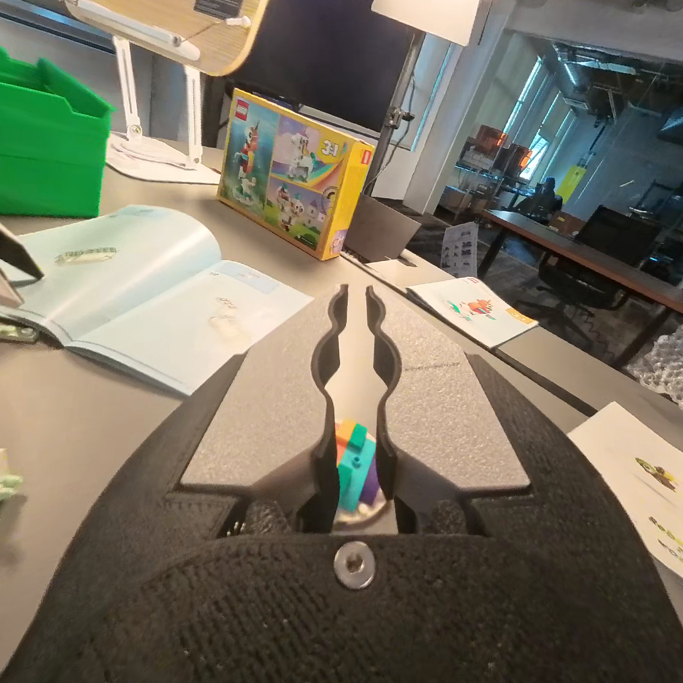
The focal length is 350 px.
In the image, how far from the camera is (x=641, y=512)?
0.802 feet

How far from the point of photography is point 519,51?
437.6cm

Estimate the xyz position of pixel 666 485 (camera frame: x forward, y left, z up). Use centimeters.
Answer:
(27.8, -26.0, -11.3)

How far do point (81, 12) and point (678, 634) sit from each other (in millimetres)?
767

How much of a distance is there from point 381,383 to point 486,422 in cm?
20.0

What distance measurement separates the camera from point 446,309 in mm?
430

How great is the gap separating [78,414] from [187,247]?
16.5 cm

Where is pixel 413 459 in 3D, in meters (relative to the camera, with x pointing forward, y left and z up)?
(0.070, -0.014, -0.022)

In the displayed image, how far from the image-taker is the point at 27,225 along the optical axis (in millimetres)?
304

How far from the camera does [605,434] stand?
0.31 metres

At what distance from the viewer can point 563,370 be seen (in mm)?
400

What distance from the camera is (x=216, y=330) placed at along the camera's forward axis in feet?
0.87

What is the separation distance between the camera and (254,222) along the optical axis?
0.47 m

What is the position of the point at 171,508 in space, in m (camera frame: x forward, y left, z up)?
(0.065, 0.029, -0.028)

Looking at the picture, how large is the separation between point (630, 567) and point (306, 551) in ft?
0.16

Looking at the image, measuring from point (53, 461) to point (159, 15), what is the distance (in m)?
0.56

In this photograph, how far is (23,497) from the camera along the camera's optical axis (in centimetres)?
15.0
